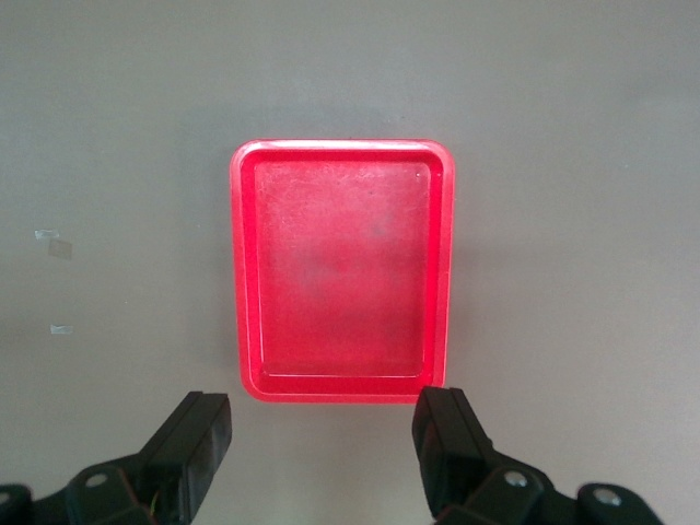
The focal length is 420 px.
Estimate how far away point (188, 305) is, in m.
0.564
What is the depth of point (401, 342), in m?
0.566
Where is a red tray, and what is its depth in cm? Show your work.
Position in the image: (343, 221)
Edges: (342, 140), (342, 401)
Span in pixels = 401 - 140 = 261 px
Actual span ≈ 33.1 cm
Depth = focal length * actual span / span in pixels = 420 * 33.1 / 261 = 53.3 cm
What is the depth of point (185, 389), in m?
0.589
